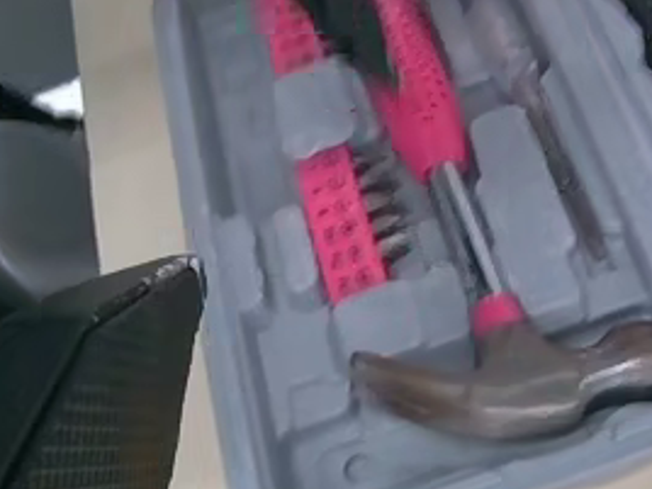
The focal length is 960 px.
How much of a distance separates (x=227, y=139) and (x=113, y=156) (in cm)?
4.4

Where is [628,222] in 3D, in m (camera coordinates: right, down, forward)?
(0.074, -0.005, 0.230)

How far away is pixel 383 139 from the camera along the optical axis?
27.2 centimetres

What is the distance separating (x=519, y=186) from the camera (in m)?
0.246

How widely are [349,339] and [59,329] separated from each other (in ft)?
0.559

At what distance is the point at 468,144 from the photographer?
26.0cm

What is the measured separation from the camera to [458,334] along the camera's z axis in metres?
0.236

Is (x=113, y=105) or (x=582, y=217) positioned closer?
(x=582, y=217)

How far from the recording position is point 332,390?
0.246 m

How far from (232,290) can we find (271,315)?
12 millimetres

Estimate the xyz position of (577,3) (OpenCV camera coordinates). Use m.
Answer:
(0.071, -0.068, 0.264)

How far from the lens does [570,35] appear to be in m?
0.259

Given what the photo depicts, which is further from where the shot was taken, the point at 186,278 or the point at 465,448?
the point at 465,448

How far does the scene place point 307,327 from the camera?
0.836 feet

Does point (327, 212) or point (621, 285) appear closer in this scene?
point (621, 285)

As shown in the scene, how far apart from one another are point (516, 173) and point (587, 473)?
8.0 centimetres

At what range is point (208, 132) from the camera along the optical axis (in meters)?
0.292

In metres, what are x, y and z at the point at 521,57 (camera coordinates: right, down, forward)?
(0.055, -0.053, 0.265)

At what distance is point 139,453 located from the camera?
0.085 metres

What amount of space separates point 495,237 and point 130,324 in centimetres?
17.0

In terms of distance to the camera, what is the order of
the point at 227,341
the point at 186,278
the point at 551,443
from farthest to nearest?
the point at 227,341 → the point at 551,443 → the point at 186,278

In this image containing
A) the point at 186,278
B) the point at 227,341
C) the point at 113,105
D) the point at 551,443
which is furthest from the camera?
the point at 113,105

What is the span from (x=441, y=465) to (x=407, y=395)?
0.72 inches
